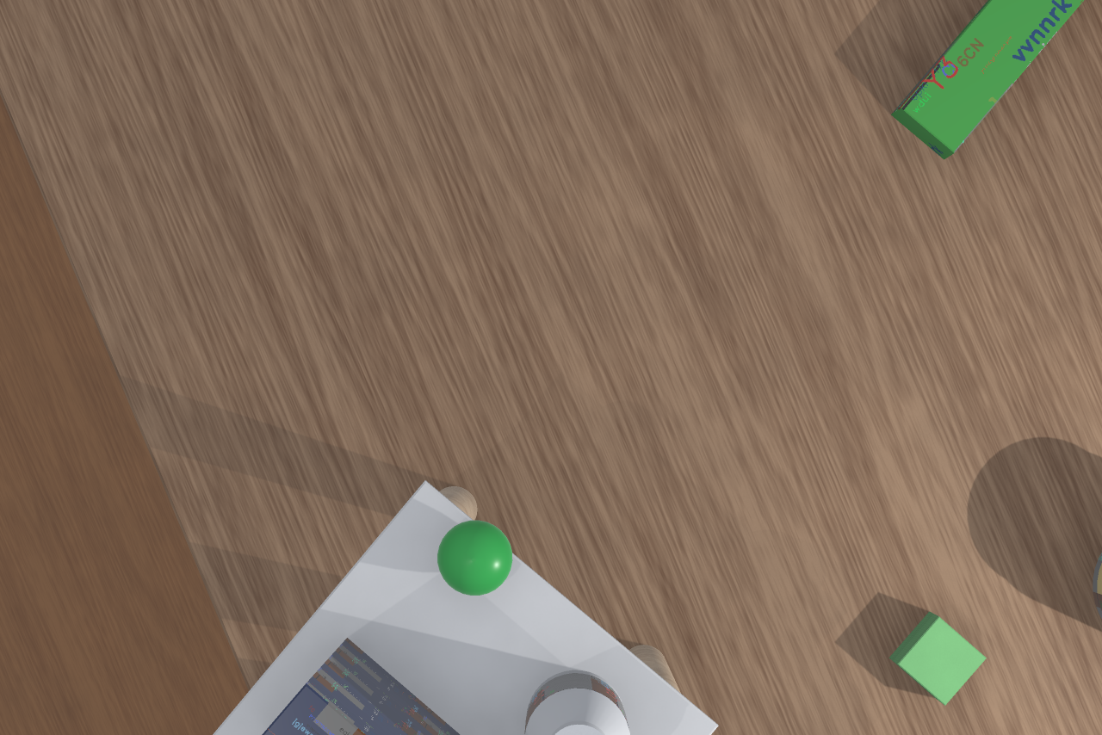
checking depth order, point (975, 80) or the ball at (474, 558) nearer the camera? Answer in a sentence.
That would be the ball at (474, 558).
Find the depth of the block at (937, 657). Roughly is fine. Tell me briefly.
About 148 cm.
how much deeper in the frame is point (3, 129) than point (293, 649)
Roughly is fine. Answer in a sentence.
I'd say 115 cm.
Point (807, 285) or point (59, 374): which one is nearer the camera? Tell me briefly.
Going with point (807, 285).
